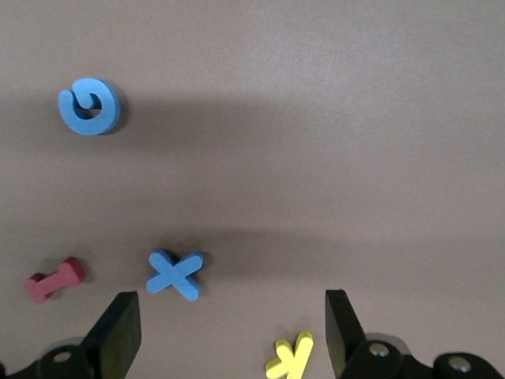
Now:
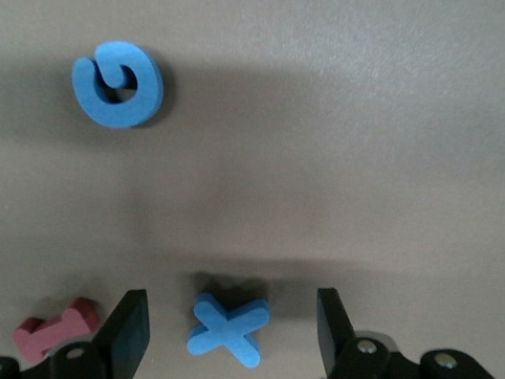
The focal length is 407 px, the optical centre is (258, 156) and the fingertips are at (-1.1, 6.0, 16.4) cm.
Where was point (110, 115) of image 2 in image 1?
[84, 127]
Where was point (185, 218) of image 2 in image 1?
[143, 196]
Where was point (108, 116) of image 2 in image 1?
[83, 127]
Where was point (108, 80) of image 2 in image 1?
[82, 103]
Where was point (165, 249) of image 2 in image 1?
[131, 220]
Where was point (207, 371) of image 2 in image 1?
[162, 306]
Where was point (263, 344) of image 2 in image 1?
[200, 283]
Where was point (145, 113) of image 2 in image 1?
[107, 124]
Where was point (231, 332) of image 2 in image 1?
[176, 275]
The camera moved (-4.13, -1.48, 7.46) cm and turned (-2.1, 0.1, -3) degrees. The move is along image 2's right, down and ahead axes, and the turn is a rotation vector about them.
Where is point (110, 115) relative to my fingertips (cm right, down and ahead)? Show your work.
In image 1: (84, 127)
Lens distortion: small
With the camera's turn undone = (84, 127) rotated by (2.1, -0.1, 3) degrees = (85, 103)
Disparity in x = 85 − 110 = -25 px
Pixels from centre = 85 − 258 = -173 px
Depth = (focal length × move right − pixels from centre × move ahead) / disparity = (407 × (-4.13) − (-173) × 7.46) / (-25) = (-1680.91 − (-1290.58)) / (-25) = -390.33 / (-25) = 15.6 cm
Right of the camera = (x − centre x) × depth / focal length = (110 − 258) × 15.6 / 407 = -5.7 cm
Down from the camera = (y − centre y) × depth / focal length = (115 − 156) × 15.6 / 407 = -1.6 cm
From the fingertips = (right, down, depth) − fingertips = (-5.7, -1.6, 15.6) − (-1.1, 6.0, 16.4) = (-4.6, -7.6, -0.8) cm
Between the fingers? no
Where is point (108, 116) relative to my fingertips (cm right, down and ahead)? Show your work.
In image 1: (83, 127)
Lens distortion: small
With the camera's turn undone = (83, 127) rotated by (2.1, -0.1, 3) degrees = (84, 103)
Disparity in x = 84 − 108 = -24 px
Pixels from centre = 84 − 258 = -174 px
Depth = (focal length × move right − pixels from centre × move ahead) / disparity = (407 × (-4.13) − (-174) × 7.46) / (-24) = (-1680.91 − (-1298.04)) / (-24) = -382.87 / (-24) = 16.0 cm
Right of the camera = (x − centre x) × depth / focal length = (108 − 258) × 16.0 / 407 = -5.9 cm
Down from the camera = (y − centre y) × depth / focal length = (116 − 156) × 16.0 / 407 = -1.6 cm
From the fingertips = (right, down, depth) − fingertips = (-5.9, -1.6, 16.0) − (-1.1, 6.0, 16.4) = (-4.8, -7.6, -0.4) cm
Between the fingers? no
